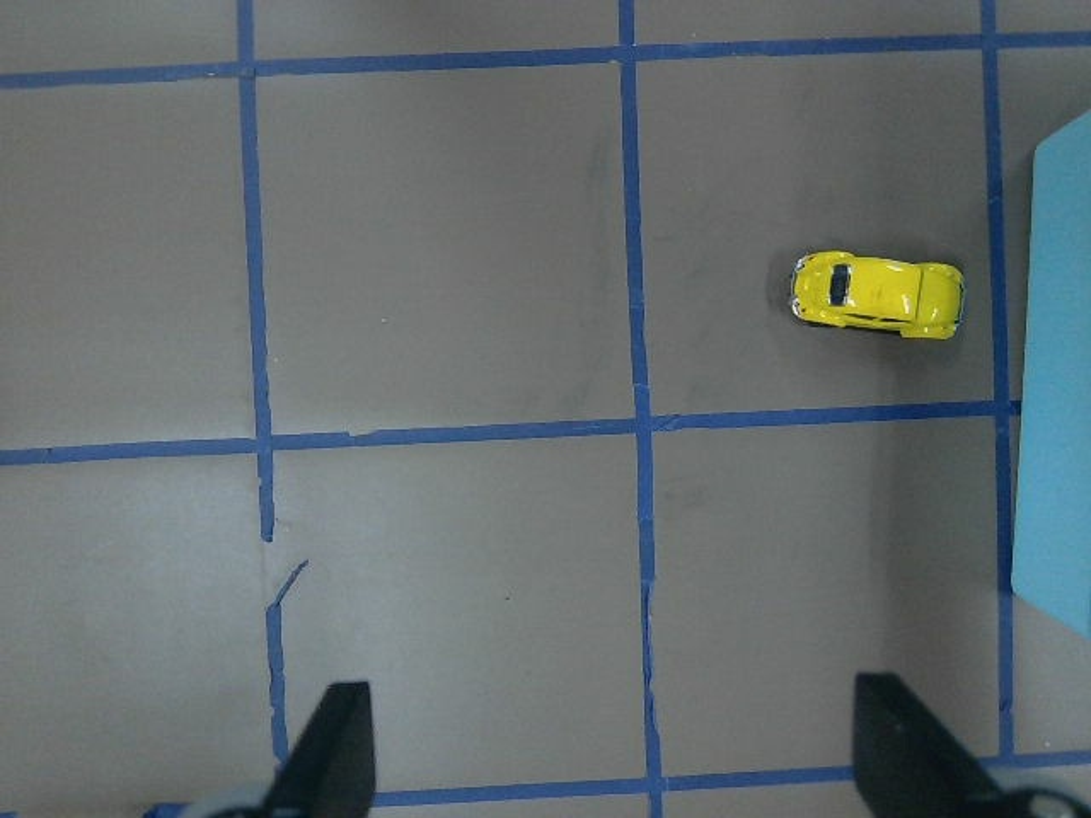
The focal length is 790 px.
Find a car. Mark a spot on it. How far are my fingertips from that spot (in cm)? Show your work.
Where the fingertips would meet: pixel (607, 694), depth ≈ 16.0 cm
Car: pixel (878, 295), depth ≈ 47.9 cm
Ahead = object depth - fingertip depth = 47.9 - 16.0 = 31.9 cm
Right of the fingertips ≈ 18.7 cm
Down from the fingertips ≈ -12.6 cm
Distance = √(ahead² + right² + down²) = √(31.9² + 18.7² + (-12.6)²) = 39.1 cm
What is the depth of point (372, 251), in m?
0.511
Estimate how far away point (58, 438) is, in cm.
51.2
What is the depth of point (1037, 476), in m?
0.494
